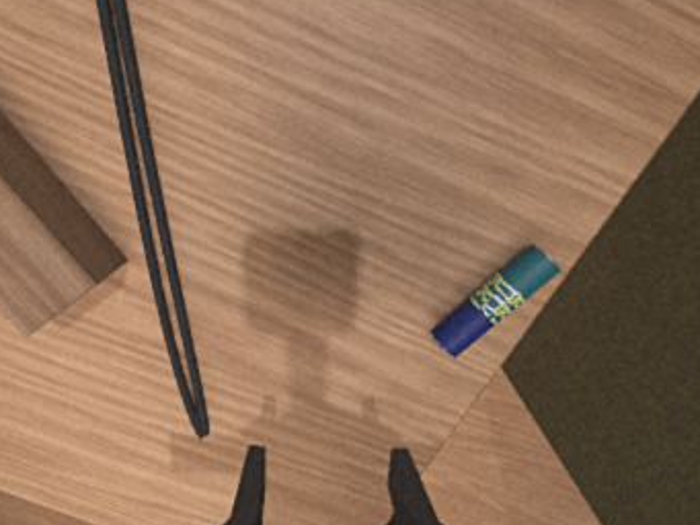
**Question:** How much space is there between your fingertips and the battery at <495, 300> in millimeters? Format: JSON
**Answer:** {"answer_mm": 89}

**Question:** How much space is there between your fingertips and pixel <101, 452> in millimeters? Format: JSON
**Answer:** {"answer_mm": 146}

